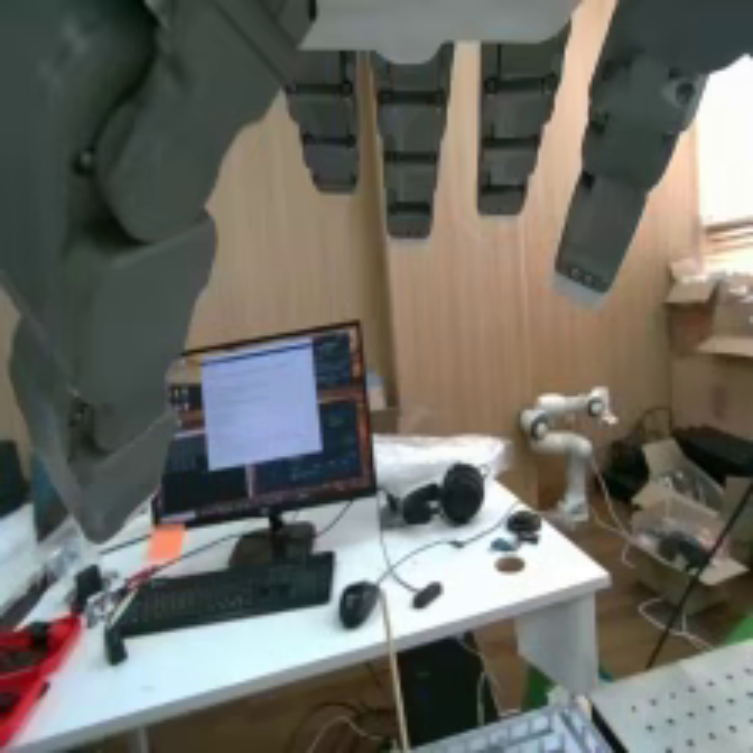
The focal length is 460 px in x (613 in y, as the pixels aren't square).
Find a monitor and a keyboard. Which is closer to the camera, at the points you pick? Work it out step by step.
Monitor: pixel (270, 428), depth ≈ 109.7 cm
Keyboard: pixel (159, 606), depth ≈ 94.0 cm
Depths: 94.0 < 109.7
Answer: keyboard
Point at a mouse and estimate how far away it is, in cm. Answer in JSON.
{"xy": [358, 600], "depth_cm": 82.6}
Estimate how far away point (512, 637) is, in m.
1.913
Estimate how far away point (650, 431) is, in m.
3.002
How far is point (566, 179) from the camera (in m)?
2.789
